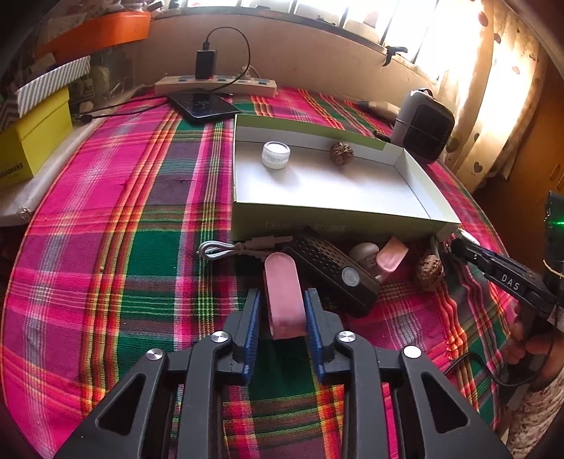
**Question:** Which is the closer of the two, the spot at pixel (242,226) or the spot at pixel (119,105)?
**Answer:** the spot at pixel (242,226)

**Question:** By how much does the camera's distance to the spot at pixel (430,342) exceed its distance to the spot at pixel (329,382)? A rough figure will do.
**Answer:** approximately 7cm

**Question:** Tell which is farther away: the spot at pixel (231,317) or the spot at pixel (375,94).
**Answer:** the spot at pixel (375,94)

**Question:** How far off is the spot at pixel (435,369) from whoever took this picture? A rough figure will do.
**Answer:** approximately 5cm

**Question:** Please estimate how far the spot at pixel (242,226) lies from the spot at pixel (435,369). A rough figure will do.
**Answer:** approximately 12cm

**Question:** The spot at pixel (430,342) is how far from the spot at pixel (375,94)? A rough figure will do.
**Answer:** approximately 69cm

